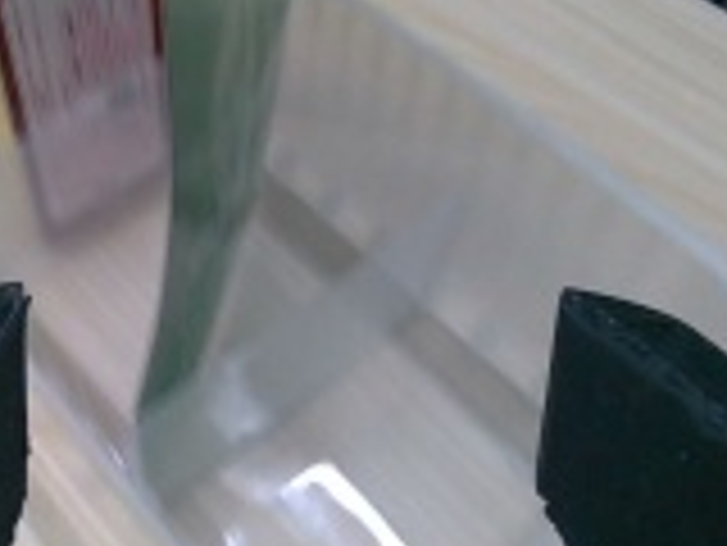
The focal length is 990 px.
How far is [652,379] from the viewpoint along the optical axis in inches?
3.35

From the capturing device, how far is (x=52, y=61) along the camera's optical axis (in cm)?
29.0

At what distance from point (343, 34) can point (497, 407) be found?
0.433 ft

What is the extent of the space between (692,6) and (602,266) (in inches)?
9.28

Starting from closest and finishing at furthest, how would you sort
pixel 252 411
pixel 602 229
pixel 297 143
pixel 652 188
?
pixel 602 229 < pixel 252 411 < pixel 297 143 < pixel 652 188

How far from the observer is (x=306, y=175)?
37.9 cm

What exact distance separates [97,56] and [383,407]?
0.482ft

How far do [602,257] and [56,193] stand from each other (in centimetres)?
17.5

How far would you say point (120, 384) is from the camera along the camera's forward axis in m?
0.33

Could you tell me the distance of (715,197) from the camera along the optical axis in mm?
406

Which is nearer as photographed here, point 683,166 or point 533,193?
point 533,193

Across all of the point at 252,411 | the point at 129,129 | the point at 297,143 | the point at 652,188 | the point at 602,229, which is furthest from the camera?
the point at 652,188

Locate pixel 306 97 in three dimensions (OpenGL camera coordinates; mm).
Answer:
(-21, 62, -355)

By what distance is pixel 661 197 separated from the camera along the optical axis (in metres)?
0.40

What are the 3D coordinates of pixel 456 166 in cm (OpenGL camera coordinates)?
(2.7, 3.2, -31.0)

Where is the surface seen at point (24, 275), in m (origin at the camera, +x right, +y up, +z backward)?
(-0.122, -0.001, -0.343)

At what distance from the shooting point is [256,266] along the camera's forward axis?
36.1 centimetres

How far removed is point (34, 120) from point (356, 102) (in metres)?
0.11

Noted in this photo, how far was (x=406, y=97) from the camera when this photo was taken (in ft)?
1.03

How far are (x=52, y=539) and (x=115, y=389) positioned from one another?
0.06 metres

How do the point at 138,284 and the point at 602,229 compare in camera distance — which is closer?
the point at 602,229

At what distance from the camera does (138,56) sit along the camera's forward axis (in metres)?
0.32

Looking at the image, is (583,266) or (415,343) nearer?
(583,266)
